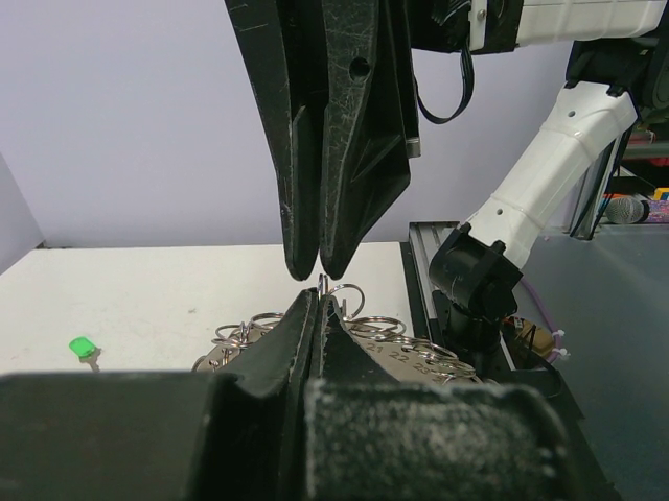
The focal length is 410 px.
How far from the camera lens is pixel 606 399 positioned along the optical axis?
444 millimetres

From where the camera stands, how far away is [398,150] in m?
0.189

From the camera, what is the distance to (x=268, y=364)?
3.26 inches

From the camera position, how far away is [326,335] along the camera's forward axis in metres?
0.102

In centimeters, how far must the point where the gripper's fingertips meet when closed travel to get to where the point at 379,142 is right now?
8.0

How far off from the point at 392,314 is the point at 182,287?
33.4 cm

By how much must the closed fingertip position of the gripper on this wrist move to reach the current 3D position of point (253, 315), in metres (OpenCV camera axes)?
(-0.108, 0.070, 0.441)

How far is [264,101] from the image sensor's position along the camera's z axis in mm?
168

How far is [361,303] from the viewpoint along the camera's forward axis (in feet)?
1.960

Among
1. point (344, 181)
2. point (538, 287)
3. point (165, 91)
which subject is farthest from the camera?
point (165, 91)

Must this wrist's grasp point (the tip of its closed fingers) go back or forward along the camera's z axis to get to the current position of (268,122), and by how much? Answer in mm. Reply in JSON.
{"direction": "forward", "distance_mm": 19}

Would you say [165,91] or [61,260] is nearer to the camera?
[165,91]

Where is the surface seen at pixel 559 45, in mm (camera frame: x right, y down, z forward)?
(339, -313, 605)

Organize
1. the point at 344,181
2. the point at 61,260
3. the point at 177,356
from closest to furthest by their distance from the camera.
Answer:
the point at 344,181 < the point at 177,356 < the point at 61,260

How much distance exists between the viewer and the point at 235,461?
4.4 centimetres

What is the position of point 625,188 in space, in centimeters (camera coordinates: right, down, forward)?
(66.3, -15.1, 91.9)

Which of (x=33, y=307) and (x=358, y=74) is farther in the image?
(x=33, y=307)

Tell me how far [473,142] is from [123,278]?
629mm

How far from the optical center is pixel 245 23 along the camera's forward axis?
16.4cm

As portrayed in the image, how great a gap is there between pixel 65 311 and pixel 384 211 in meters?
0.612

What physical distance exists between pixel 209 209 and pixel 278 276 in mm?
221

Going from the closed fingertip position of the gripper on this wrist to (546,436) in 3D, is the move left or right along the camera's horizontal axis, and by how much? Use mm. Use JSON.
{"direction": "right", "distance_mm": 21}

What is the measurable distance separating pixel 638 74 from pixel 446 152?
338 millimetres

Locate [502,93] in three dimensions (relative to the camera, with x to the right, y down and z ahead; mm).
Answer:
(268, -256, 644)

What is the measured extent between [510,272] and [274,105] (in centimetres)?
34.1

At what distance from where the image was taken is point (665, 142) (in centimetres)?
111.5
